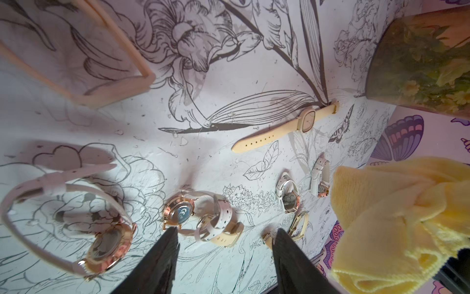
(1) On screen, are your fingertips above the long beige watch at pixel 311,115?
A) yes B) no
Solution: B) no
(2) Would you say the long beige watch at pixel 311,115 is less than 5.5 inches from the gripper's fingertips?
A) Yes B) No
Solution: B) No
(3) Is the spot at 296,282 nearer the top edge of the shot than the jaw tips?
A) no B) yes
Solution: A) no
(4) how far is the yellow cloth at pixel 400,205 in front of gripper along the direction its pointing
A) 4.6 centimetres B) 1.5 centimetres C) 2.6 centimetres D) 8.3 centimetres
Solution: C) 2.6 centimetres
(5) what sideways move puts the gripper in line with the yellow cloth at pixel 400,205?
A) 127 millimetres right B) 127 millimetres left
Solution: A) 127 millimetres right
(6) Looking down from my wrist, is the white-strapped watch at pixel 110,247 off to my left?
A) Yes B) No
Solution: A) Yes
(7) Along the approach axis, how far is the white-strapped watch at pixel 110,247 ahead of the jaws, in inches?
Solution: 0.4 inches
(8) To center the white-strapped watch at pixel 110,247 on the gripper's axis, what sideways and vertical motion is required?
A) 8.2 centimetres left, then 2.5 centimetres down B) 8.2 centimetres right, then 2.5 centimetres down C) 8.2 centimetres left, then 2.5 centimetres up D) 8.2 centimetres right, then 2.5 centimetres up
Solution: A) 8.2 centimetres left, then 2.5 centimetres down
